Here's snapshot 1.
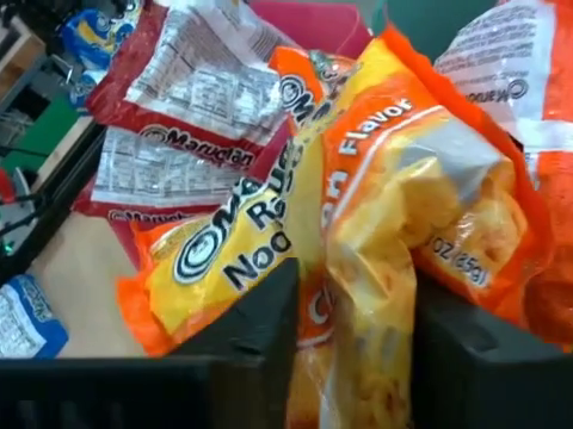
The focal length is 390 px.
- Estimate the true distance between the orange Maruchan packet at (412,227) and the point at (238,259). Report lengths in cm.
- Around 6.6 cm
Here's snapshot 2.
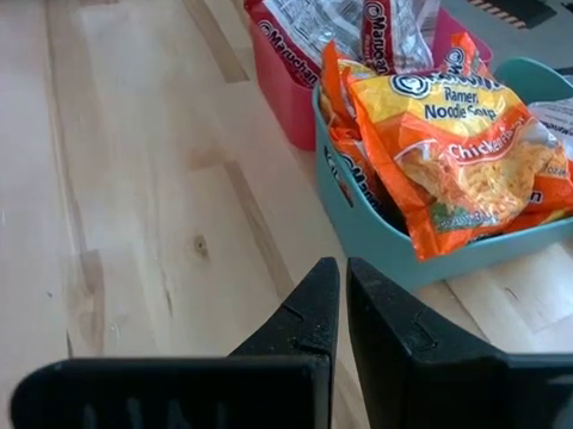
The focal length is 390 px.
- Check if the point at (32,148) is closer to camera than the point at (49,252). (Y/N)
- N
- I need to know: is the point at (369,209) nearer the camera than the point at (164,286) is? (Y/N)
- Y
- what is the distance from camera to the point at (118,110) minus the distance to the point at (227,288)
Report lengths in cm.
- Around 8.9 cm
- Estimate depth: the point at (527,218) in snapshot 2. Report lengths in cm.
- Around 21.4 cm
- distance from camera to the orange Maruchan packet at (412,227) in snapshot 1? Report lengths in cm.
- Around 8.0 cm
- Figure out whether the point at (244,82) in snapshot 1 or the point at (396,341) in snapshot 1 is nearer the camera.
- The point at (396,341) in snapshot 1
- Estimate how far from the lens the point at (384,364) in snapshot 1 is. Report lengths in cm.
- Around 7.7 cm
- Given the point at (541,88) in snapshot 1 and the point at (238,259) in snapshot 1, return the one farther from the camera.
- The point at (238,259) in snapshot 1
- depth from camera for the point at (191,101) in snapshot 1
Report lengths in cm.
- Around 20.0 cm
